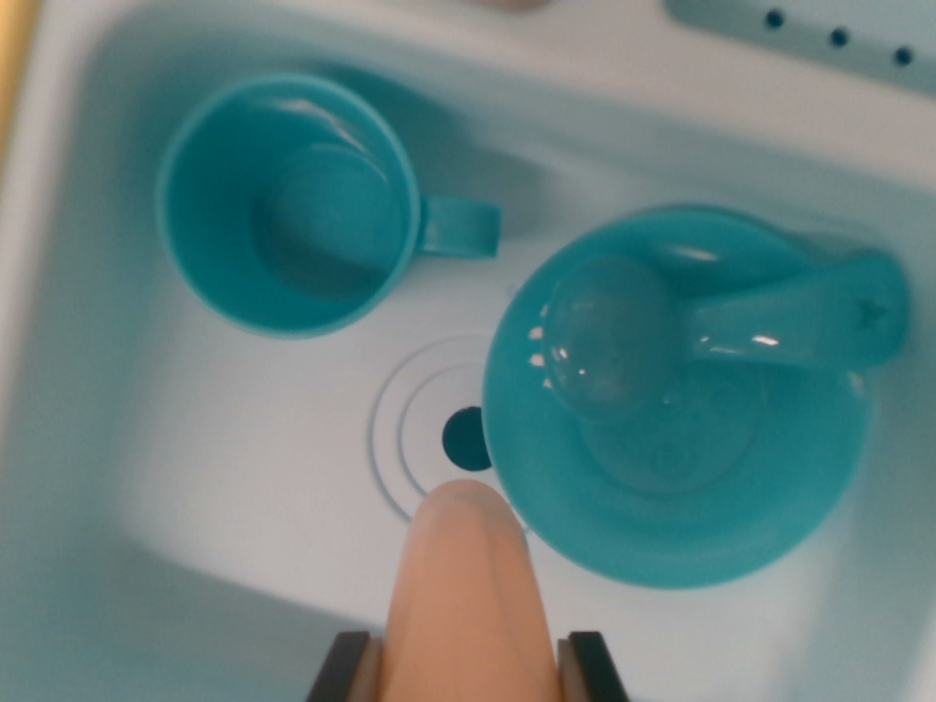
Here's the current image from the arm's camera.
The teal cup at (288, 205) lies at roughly 24.0 centimeters from the camera.
